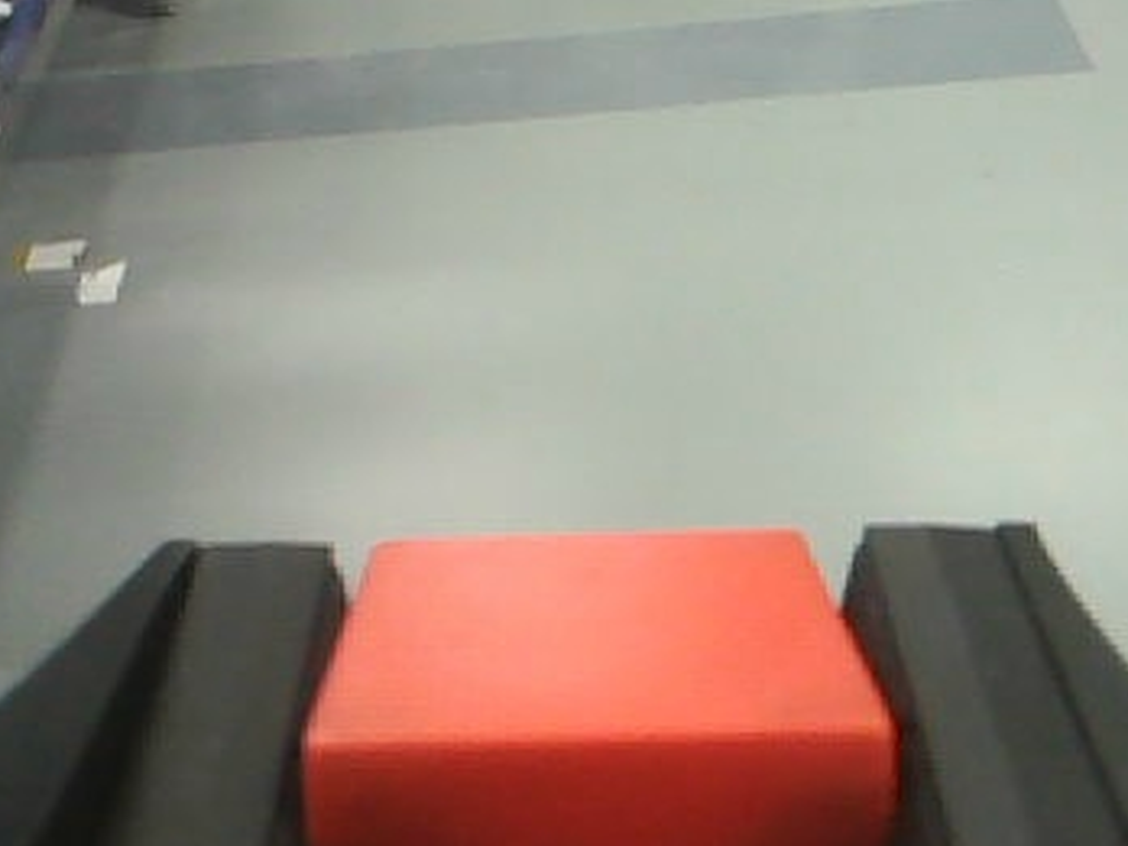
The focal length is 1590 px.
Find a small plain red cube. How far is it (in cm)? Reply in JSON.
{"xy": [598, 811], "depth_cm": 9.7}
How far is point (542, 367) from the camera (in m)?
1.60
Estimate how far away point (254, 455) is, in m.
1.53
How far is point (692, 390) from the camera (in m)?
1.56
